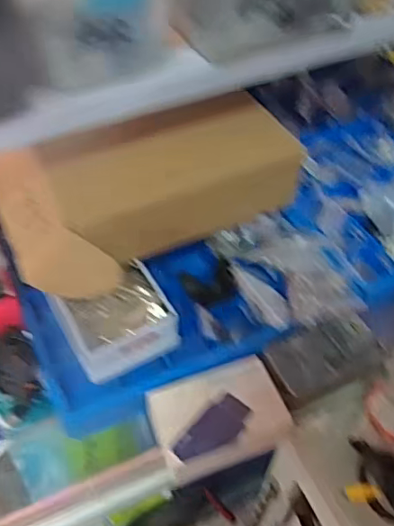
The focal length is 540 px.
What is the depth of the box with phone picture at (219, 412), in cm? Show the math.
Edges: (157, 441), (280, 393)
Real size ≈ 12.8 cm
Size in pixels = √((280 - 157)² + (441 - 393)²) = 132 px
Distance from the camera = focal length · real size / size in pixels = 540 · 12.8 / 132 = 52.4 cm
